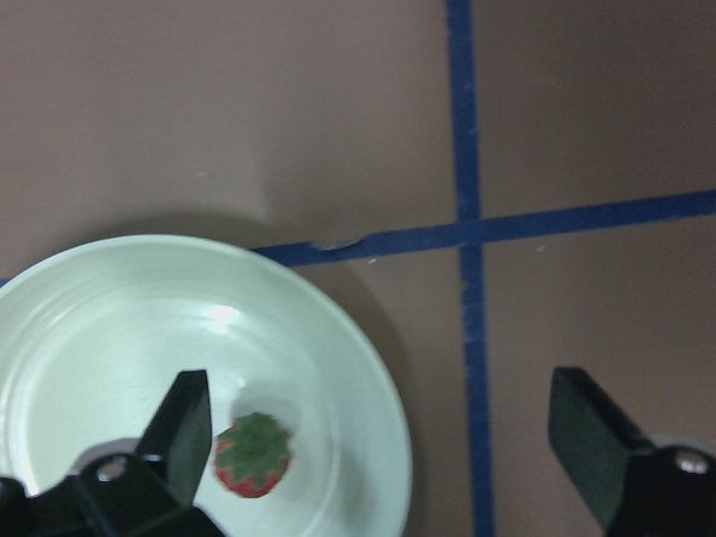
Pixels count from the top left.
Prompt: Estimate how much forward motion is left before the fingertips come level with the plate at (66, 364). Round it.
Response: 7cm

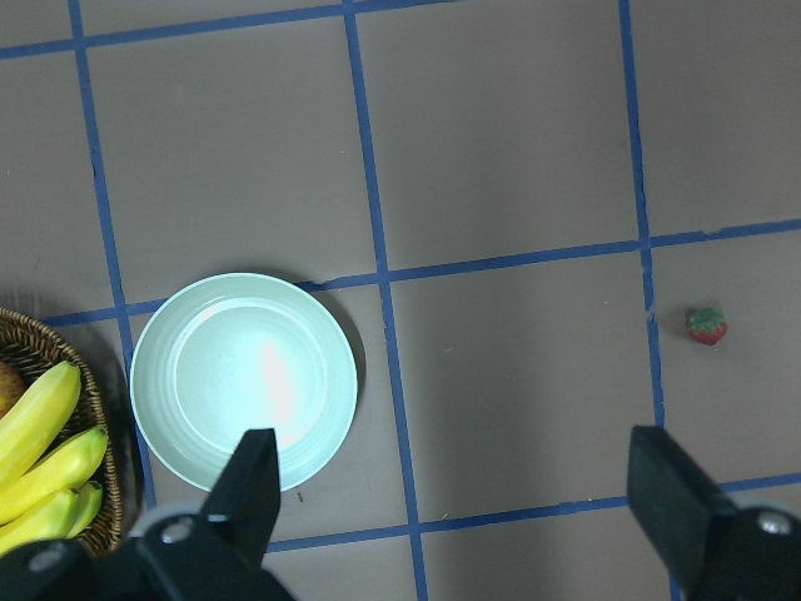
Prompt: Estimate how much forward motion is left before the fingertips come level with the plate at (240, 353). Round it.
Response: 35cm

